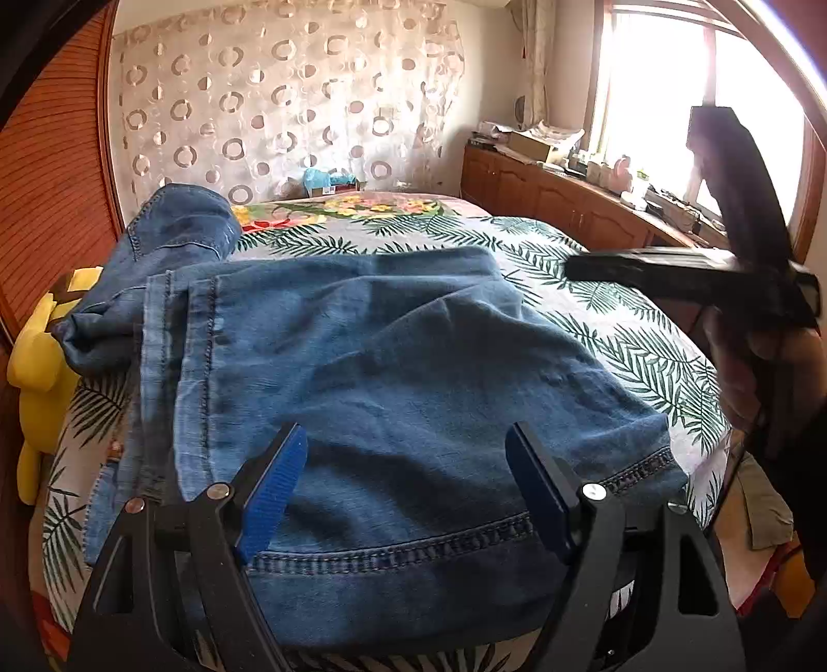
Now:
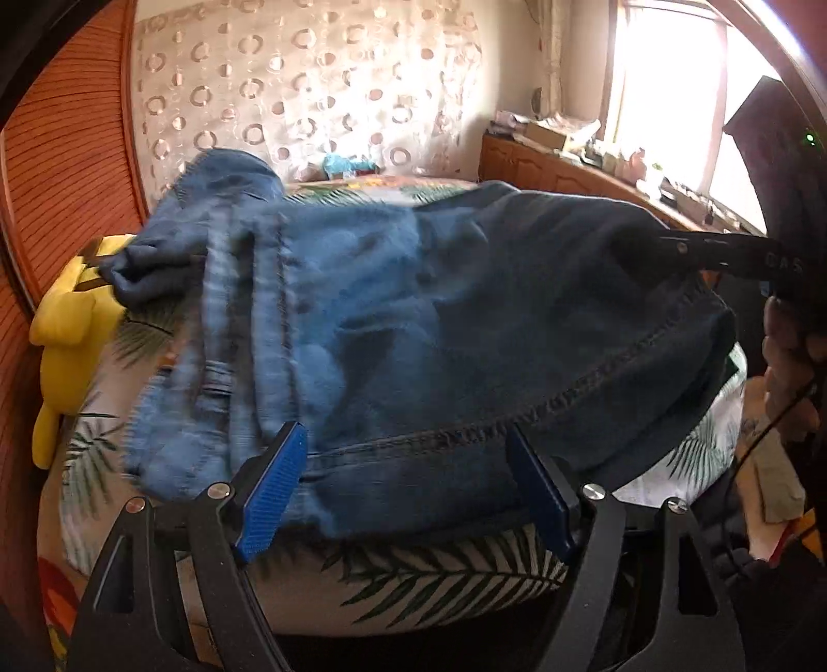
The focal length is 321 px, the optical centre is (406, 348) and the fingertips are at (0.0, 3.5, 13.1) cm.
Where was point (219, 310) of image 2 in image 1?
[154, 397]
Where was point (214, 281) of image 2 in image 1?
[148, 364]
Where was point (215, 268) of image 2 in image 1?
[149, 349]
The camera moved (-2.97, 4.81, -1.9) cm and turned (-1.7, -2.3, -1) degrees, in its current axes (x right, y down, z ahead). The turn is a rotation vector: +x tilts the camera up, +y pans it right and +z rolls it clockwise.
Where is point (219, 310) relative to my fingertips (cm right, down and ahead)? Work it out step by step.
In image 1: (154, 397)
Lens distortion: too large to triangulate
Estimated depth ≈ 15.5 cm
Right of the camera ≈ -10.3 cm
Down from the camera ≈ -2.1 cm
Offset = (right, down, depth) − fingertips = (-10.3, -2.1, 15.5) − (0.0, 3.5, 13.1) = (-10.3, -5.6, 2.4) cm
Between the fingers? no
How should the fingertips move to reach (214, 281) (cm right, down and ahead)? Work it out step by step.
In image 1: (148, 364)
Lens distortion: too large to triangulate
Estimated depth ≈ 16.2 cm
Right of the camera ≈ -11.4 cm
Down from the camera ≈ -3.9 cm
Offset = (right, down, depth) − fingertips = (-11.4, -3.9, 16.2) − (0.0, 3.5, 13.1) = (-11.4, -7.4, 3.1) cm
Between the fingers? no
